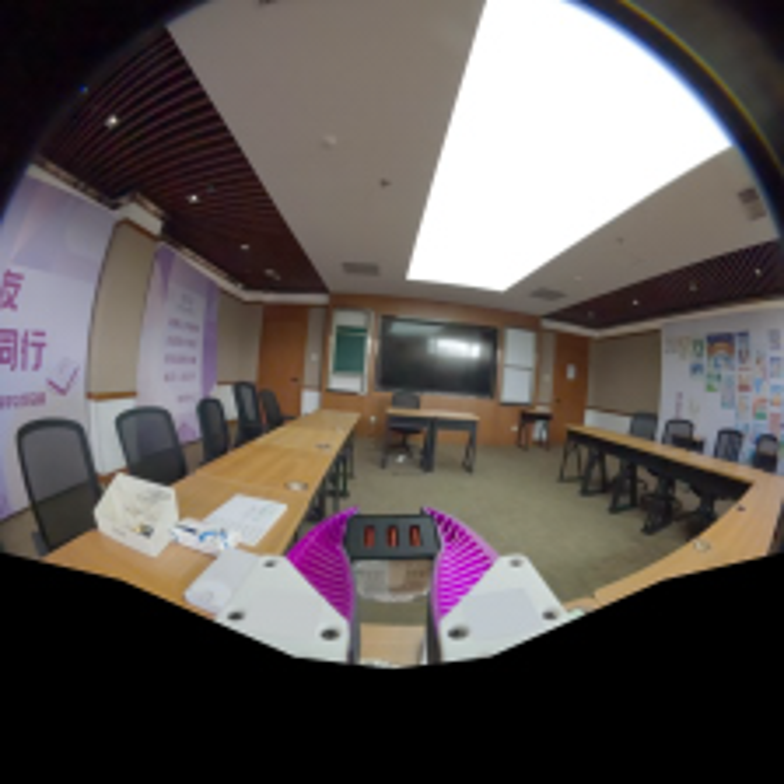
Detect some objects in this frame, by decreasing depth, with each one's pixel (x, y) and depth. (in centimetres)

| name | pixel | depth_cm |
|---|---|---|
| wooden door | [572, 351] | 589.2 |
| whiteboard | [516, 386] | 578.0 |
| large black display screen | [414, 355] | 563.3 |
| wooden door | [281, 355] | 558.5 |
| black mesh office chair | [404, 400] | 473.1 |
| wooden desk | [432, 421] | 375.6 |
| black mesh office chair | [642, 425] | 321.8 |
| purple banner | [176, 369] | 318.4 |
| black mesh office chair | [271, 411] | 306.3 |
| black mesh office chair | [250, 425] | 238.8 |
| black mesh office chair | [211, 418] | 176.9 |
| black mesh office chair | [152, 449] | 115.6 |
| white paper sheet | [246, 516] | 73.3 |

